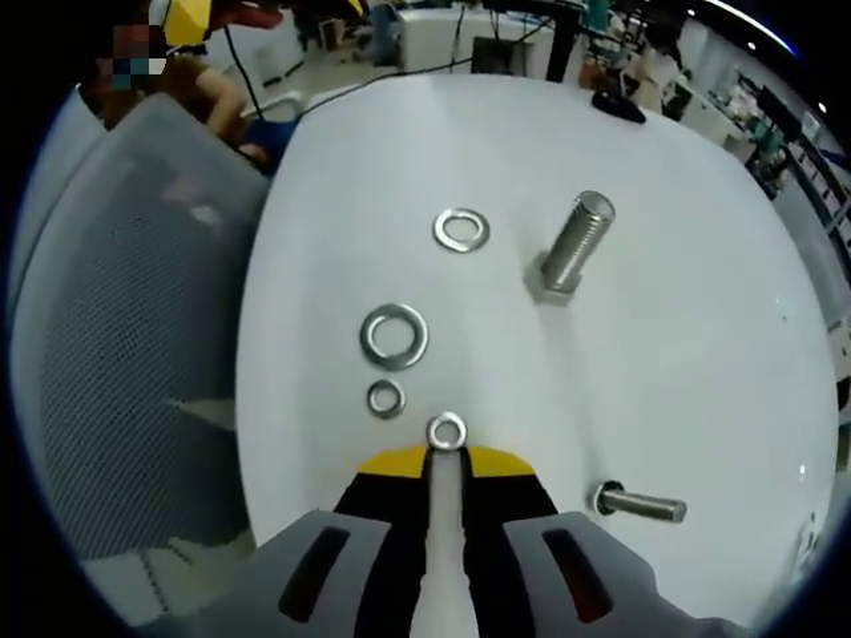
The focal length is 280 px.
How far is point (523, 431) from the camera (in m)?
0.126
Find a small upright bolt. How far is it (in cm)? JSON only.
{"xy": [638, 504], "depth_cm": 7.8}
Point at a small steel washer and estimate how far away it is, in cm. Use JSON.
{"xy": [447, 431], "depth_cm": 12.6}
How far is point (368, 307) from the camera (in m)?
0.153
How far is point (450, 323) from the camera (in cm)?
14.8
